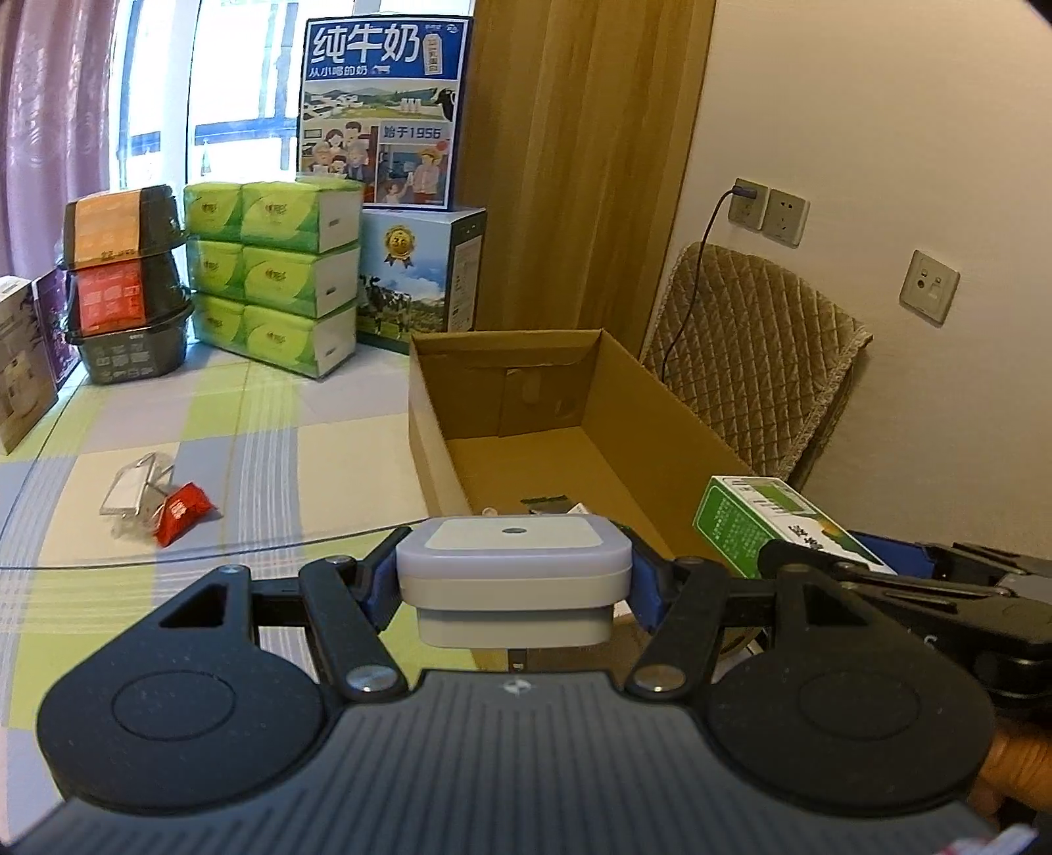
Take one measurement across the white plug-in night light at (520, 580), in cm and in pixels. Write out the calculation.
Real size ≈ 5.6 cm
Opposite edges: (399, 582), (631, 580)
Apparent size = √((631 − 399)² + (582 − 580)²) = 232 px
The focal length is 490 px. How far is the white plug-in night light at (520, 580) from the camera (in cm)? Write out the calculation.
Depth = focal length × real size / apparent size = 490 × 5.6 / 232 = 11.8 cm
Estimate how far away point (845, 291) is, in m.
0.646
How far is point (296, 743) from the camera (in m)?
0.045
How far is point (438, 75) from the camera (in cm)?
51.2
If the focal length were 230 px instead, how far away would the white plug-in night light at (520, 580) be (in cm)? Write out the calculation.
Depth = focal length × real size / apparent size = 230 × 5.6 / 232 = 5.6 cm
